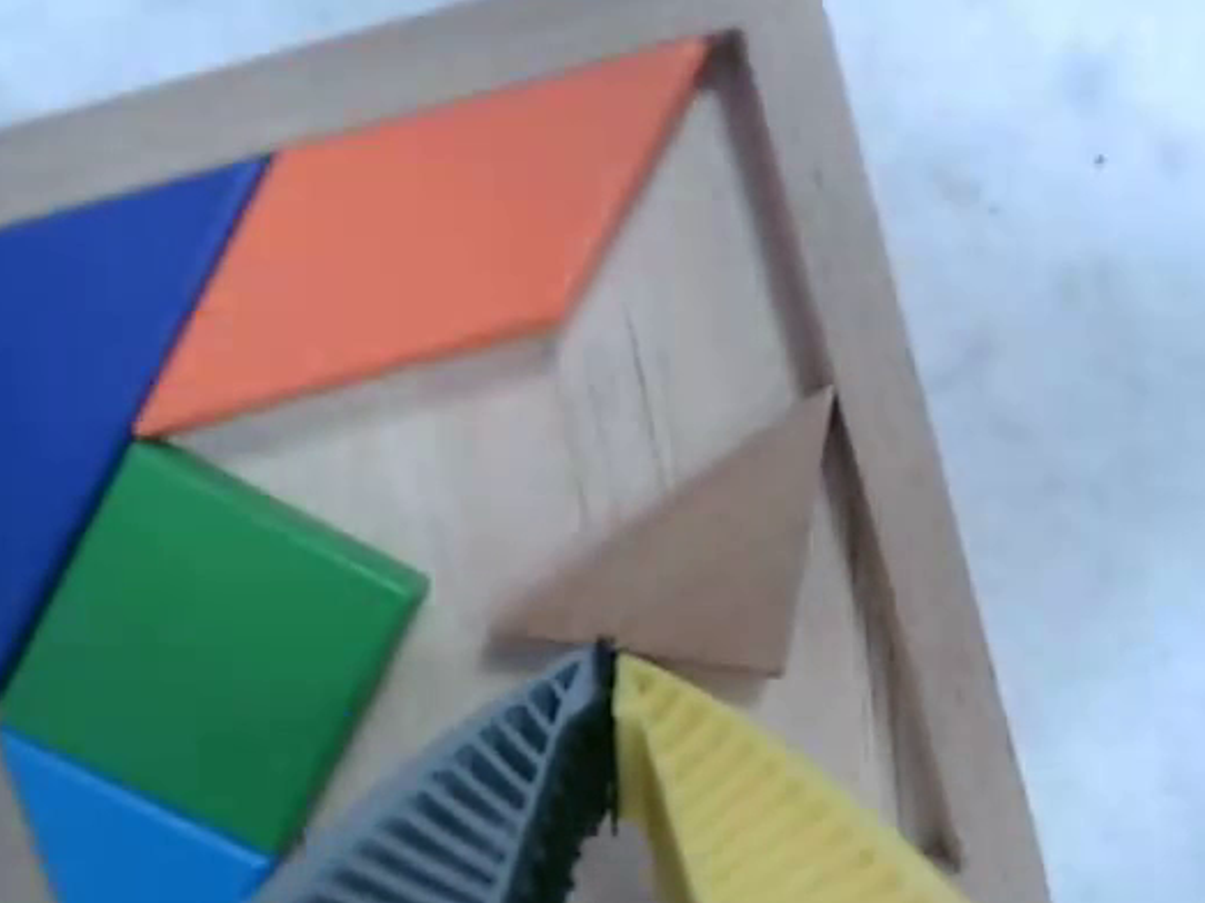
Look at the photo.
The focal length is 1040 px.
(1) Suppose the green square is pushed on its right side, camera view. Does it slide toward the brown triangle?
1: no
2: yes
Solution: 1
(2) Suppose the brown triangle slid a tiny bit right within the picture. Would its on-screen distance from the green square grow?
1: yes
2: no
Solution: 1
